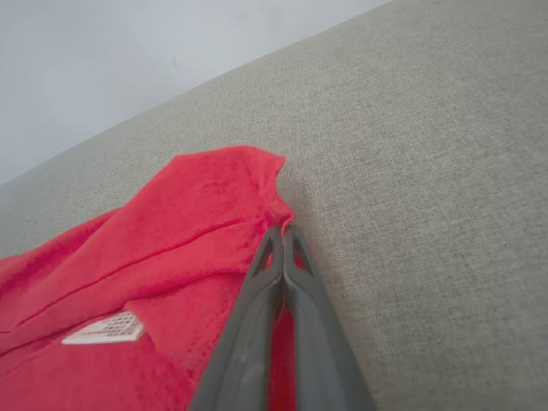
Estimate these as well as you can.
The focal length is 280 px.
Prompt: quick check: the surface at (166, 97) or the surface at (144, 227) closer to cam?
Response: The surface at (144, 227).

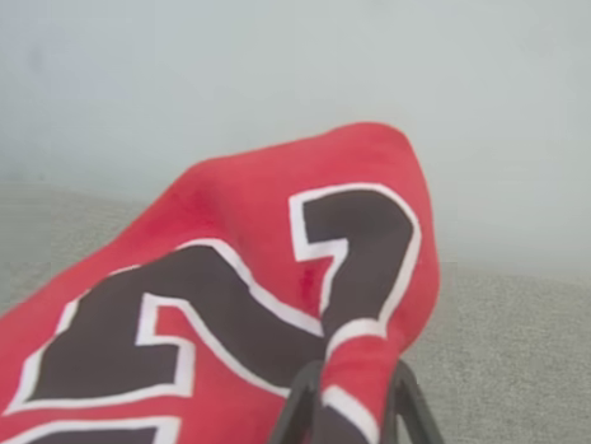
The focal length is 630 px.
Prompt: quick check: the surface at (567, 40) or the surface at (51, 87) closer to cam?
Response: The surface at (567, 40).

